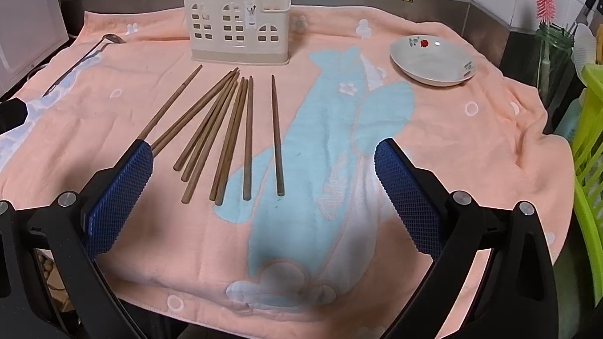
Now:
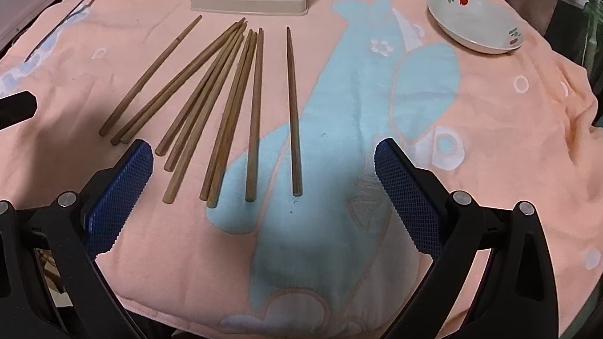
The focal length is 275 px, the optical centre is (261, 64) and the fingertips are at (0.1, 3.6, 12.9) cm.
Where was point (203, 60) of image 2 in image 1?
[205, 101]
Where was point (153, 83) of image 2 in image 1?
[166, 119]
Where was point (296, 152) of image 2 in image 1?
[279, 166]
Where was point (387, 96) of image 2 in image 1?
[350, 126]
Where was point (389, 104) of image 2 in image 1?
[351, 131]
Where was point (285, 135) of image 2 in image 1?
[270, 155]
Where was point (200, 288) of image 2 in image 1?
[210, 262]
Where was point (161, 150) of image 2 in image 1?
[178, 167]
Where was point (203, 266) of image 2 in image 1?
[212, 246]
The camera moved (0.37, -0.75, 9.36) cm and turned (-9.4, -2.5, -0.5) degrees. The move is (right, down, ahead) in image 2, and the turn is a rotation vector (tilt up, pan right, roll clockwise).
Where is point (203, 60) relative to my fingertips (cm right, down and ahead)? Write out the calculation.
In image 1: (205, 101)
Lens distortion: small
With the camera's turn undone = (205, 101) rotated by (9.4, 2.5, 0.5) degrees = (218, 55)
Shift in x = 218 - 203 = 15 px
Pixels from centre = 218 - 261 = -43 px
Depth = (focal length · move right - pixels from centre · move ahead) / shift = (275 · 0.37 - (-43) · 9.36) / 15 = (101.75 - (-402.48)) / 15 = 504.23 / 15 = 33.6 cm
Right of the camera ≈ -7.2 cm
Down from the camera ≈ -0.6 cm
Offset = (right, down, depth) - fingertips = (-7.2, -0.6, 33.6) - (0.1, 3.6, 12.9) = (-7.3, -4.2, 20.7) cm
Between the fingers? no
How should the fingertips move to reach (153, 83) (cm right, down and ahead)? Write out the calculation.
In image 1: (166, 119)
Lens distortion: small
With the camera's turn undone = (166, 119) rotated by (9.4, 2.5, 0.5) degrees = (181, 72)
Shift in x = 181 - 153 = 28 px
Pixels from centre = 181 - 261 = -80 px
Depth = (focal length · move right - pixels from centre · move ahead) / shift = (275 · 0.37 - (-80) · 9.36) / 28 = (101.75 - (-748.8)) / 28 = 850.55 / 28 = 30.4 cm
Right of the camera ≈ -12.7 cm
Down from the camera ≈ 2.1 cm
Offset = (right, down, depth) - fingertips = (-12.7, 2.1, 30.4) - (0.1, 3.6, 12.9) = (-12.8, -1.5, 17.5) cm
Between the fingers? no
